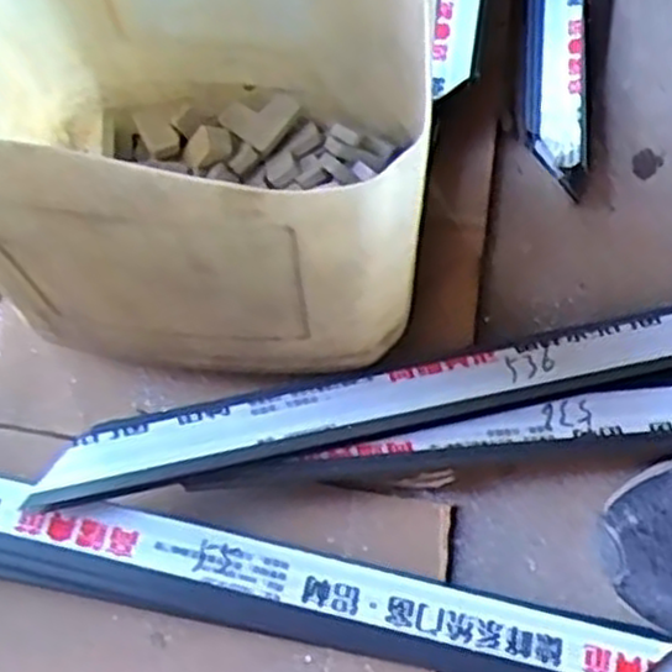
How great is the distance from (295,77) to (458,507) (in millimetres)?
264

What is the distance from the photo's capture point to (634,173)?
1.876 feet

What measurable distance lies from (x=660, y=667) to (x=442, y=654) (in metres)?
0.11

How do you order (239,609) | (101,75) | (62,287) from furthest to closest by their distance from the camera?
(101,75), (239,609), (62,287)

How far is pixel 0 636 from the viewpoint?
48.8 centimetres

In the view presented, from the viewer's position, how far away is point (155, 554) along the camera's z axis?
46.3cm

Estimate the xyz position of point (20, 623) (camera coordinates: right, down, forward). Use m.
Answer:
(-0.166, 0.150, 0.489)

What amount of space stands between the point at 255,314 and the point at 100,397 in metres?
0.16

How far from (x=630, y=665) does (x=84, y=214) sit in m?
0.34

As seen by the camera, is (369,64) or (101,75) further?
(101,75)

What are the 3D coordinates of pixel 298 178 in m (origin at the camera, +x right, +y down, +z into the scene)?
(-0.022, -0.094, 0.525)

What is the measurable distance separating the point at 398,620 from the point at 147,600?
127 mm

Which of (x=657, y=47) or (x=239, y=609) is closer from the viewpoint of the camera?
(x=239, y=609)

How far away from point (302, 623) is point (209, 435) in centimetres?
10.5

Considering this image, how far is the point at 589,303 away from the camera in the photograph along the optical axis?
545 mm

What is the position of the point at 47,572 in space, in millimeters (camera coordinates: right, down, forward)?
(-144, 118, 464)

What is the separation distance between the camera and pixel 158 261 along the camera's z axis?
0.36 metres

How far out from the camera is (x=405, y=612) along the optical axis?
0.46 metres

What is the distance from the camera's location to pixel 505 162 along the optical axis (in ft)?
1.89

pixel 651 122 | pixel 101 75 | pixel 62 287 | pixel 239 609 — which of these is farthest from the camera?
pixel 651 122

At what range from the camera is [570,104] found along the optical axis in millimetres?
553

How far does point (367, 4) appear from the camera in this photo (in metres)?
0.45

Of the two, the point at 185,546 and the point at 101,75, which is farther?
the point at 101,75
